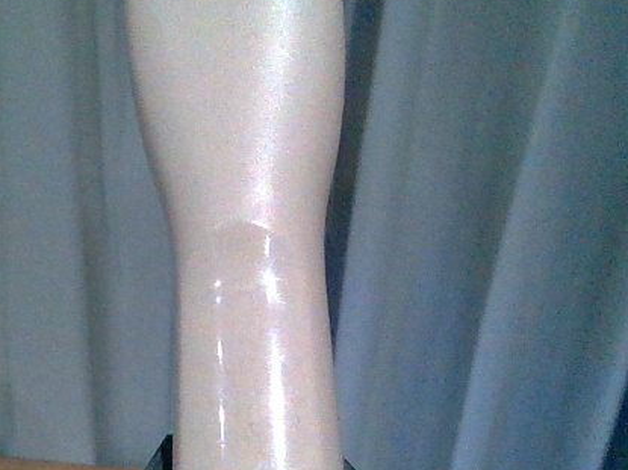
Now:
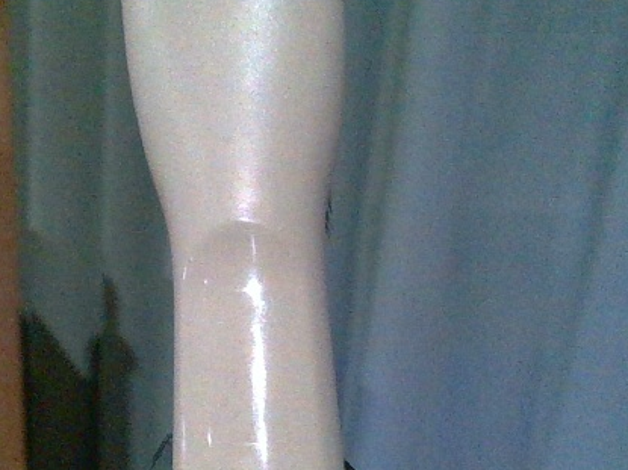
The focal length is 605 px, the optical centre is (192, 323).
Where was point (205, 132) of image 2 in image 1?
moved
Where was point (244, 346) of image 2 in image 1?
moved
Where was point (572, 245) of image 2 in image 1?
out of view
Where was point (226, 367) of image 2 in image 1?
moved
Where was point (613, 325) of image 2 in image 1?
out of view
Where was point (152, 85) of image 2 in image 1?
moved
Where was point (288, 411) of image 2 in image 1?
moved
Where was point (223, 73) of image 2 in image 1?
moved
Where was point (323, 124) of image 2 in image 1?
moved
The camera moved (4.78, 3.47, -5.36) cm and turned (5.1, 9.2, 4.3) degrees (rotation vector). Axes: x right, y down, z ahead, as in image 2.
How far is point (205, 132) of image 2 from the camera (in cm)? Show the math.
In image 1: it moved, so can't triangulate
Depth ≈ 9.0 cm
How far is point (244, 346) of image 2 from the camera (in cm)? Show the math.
In image 1: it moved, so can't triangulate
Depth ≈ 7.8 cm
